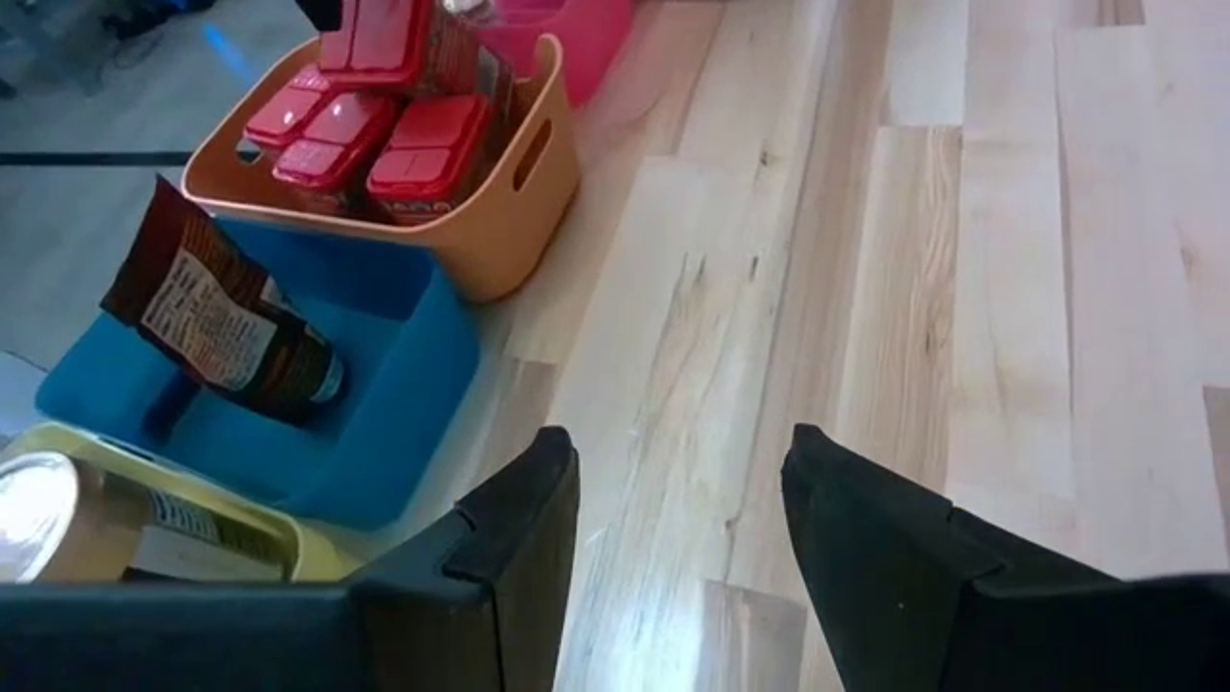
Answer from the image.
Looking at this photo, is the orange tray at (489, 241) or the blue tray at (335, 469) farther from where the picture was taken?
orange tray
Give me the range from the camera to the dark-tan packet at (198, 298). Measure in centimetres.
27.2
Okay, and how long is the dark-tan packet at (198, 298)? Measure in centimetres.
12.0
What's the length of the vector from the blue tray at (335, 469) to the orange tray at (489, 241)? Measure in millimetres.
130
